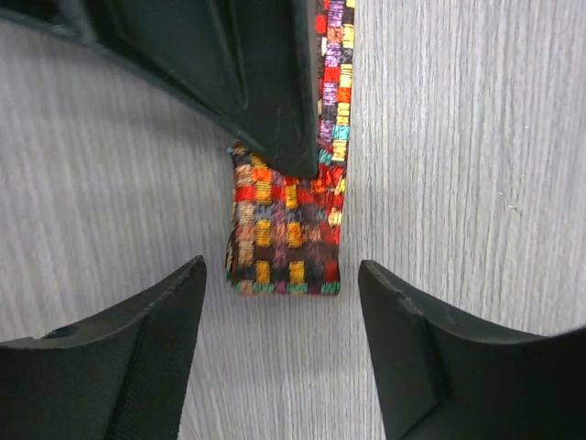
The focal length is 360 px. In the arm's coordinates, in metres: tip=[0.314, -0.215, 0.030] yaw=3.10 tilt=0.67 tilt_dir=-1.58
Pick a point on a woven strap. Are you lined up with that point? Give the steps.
Woven strap: pixel (284, 243)
Spot straight below the gripper: (285, 266)
Gap right in the image ≈ 0.000 m
Gap up in the image ≈ 0.011 m
Image right, in the arm's axes = (cos(yaw), sin(yaw)) = (cos(3.10), sin(3.10)) = (-0.999, 0.042)
Image up, in the arm's axes = (-sin(yaw), cos(yaw)) = (-0.042, -0.999)
Move = gap right × image right + gap up × image up = 0.000 × (-0.999, 0.042) + 0.011 × (-0.042, -0.999) = (0.000, -0.011) m
Goal = tip + move = (0.314, -0.215) + (0.000, -0.011) = (0.314, -0.226) m
Distance to move = √(0.000² + (-0.011)²) = 0.011 m
Lined up (within 0.02 m)? 0.011 < 0.02, so yes
